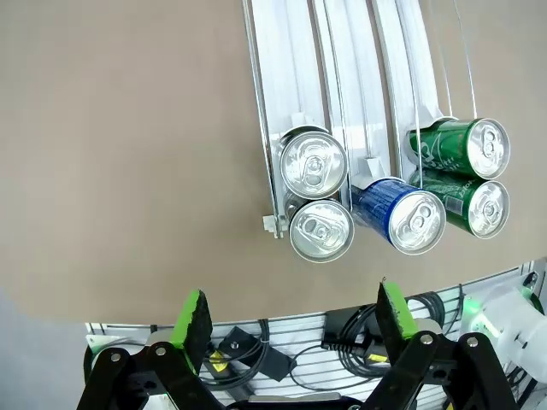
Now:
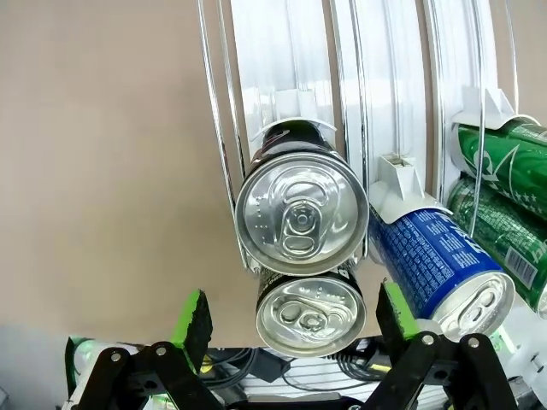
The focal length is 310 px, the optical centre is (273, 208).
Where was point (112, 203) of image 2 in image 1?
[166, 197]
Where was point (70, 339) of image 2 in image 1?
[89, 348]
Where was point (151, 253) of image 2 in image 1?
[194, 236]
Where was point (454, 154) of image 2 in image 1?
[409, 154]
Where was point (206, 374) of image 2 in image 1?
[220, 373]
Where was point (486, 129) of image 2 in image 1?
[423, 127]
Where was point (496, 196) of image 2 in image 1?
[438, 173]
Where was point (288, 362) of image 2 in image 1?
[294, 359]
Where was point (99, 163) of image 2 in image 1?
[159, 166]
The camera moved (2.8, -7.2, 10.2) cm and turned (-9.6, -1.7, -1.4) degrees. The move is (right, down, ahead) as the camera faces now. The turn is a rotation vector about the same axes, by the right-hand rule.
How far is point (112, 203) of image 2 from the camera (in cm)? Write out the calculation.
Same point in image 1: (166, 197)
Lens distortion: too large to triangulate
Depth by eye ≈ 25.3 cm
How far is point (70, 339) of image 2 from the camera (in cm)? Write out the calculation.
Same point in image 1: (89, 348)
Lens distortion: too large to triangulate
Depth by eye ≈ 51.8 cm
